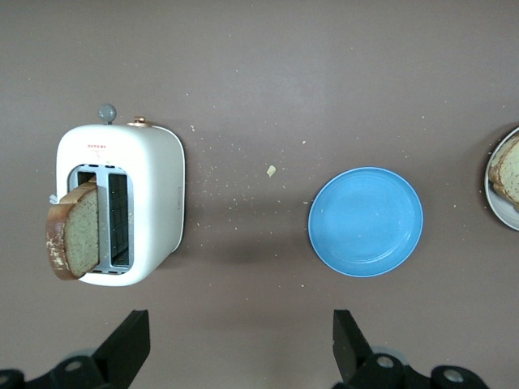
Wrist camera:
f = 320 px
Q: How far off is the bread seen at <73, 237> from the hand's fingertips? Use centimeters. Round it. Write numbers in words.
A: twenty-nine centimetres
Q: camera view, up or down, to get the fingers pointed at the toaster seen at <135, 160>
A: up
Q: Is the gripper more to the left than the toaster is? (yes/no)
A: no
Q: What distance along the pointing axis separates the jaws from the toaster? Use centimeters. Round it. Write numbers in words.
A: twenty-five centimetres
